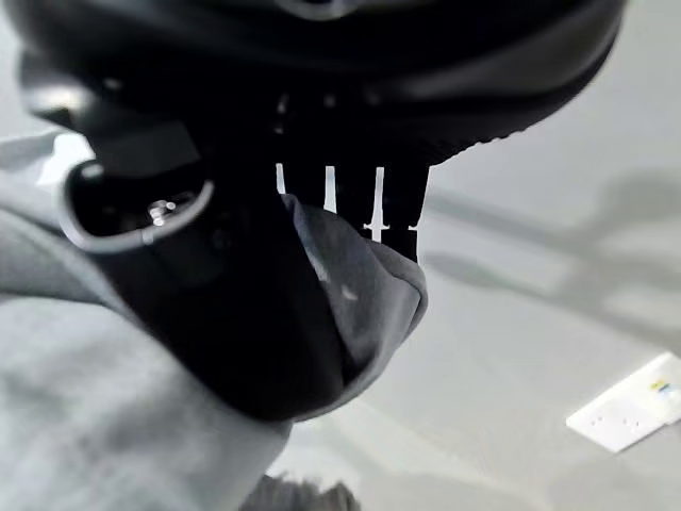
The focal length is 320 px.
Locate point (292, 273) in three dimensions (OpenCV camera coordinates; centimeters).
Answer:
(-1.0, 0.1, 7.0)

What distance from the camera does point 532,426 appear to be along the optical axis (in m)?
0.412

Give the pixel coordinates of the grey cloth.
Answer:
[362,287]

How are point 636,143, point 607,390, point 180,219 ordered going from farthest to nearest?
point 607,390, point 636,143, point 180,219

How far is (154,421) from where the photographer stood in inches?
2.59

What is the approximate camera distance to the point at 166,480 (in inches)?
2.49

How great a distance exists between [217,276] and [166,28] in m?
0.041

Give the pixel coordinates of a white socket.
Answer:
(627, 410)

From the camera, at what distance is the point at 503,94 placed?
7.0cm

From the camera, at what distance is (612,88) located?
24.3cm

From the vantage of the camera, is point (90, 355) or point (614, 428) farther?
point (614, 428)

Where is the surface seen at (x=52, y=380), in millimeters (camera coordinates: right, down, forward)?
(-56, 22, 63)

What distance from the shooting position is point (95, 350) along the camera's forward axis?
6.9 cm

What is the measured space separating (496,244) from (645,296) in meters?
0.139

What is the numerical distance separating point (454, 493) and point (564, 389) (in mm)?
255

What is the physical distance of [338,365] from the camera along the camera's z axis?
0.083 metres

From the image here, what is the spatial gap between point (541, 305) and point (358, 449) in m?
0.370

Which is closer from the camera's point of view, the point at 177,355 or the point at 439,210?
the point at 177,355

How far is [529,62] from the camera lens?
66 millimetres
